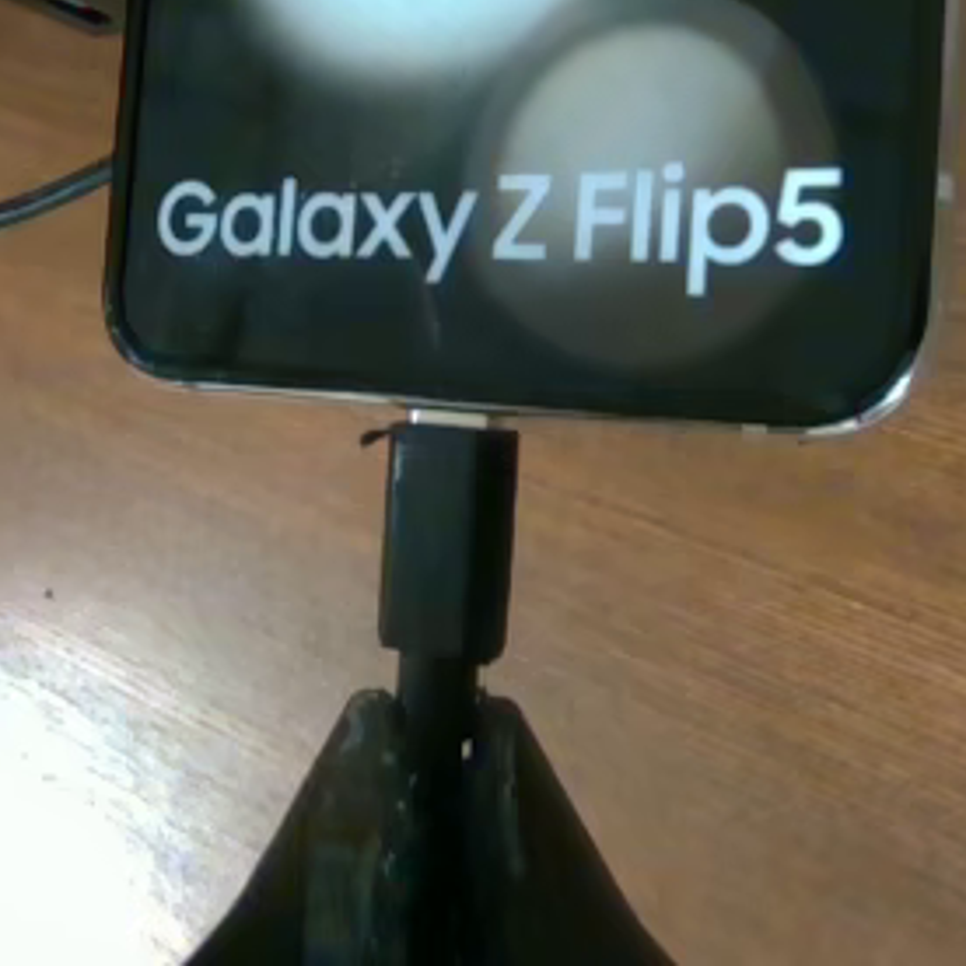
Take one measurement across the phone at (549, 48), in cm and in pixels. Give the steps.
Physical size ≈ 7.1 cm
Opposite edges: (129, 22), (943, 73)
Apparent size = sqrt((943 - 129)^2 + (73 - 22)^2) = 816 px
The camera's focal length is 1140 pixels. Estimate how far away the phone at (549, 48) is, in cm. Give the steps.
Depth = focal length * physical size / apparent size = 1140 * 7.1 / 816 = 9.9 cm
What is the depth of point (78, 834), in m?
0.366
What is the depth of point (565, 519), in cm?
32.4
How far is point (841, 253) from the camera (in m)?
0.082
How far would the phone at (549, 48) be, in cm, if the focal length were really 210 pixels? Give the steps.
Depth = focal length * physical size / apparent size = 210 * 7.1 / 816 = 1.8 cm
